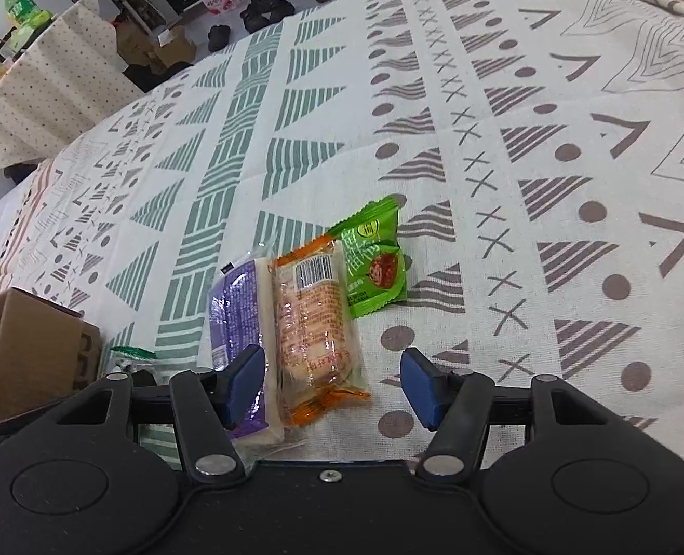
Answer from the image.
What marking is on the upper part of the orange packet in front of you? It has a black-and-white barcode.
what is distance between the box at pixel (24,354) and the orange packet at pixel (314,323)
I need it in centimetres. Round it. 21 centimeters
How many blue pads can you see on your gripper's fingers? Two blue pads
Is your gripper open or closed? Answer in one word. Open
